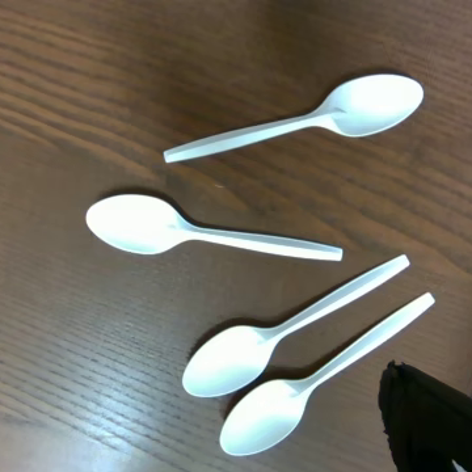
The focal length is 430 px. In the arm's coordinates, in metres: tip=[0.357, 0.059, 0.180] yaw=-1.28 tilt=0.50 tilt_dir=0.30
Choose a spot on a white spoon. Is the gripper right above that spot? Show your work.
White spoon: pixel (137, 222)
Going straight down, the gripper lands at: (176, 298)
Offset right in the picture ≈ -0.026 m
Offset up in the picture ≈ 0.050 m
Picture right, in the arm's axes = (cos(yaw), sin(yaw)) = (cos(-1.28), sin(-1.28)) = (0.287, -0.958)
Picture up, in the arm's axes = (-sin(yaw), cos(yaw)) = (0.958, 0.287)
Move = offset right * picture right + offset up * picture up = -0.026 * (0.287, -0.958) + 0.050 * (0.958, 0.287) = (0.040, 0.039) m
Target = tip + move = (0.357, 0.059) + (0.040, 0.039) = (0.397, 0.098) m
Distance to move = sqrt(0.040^2 + 0.039^2) = 0.056 m
Lined up (within 0.02 m)? 0.056 >= 0.02, so no
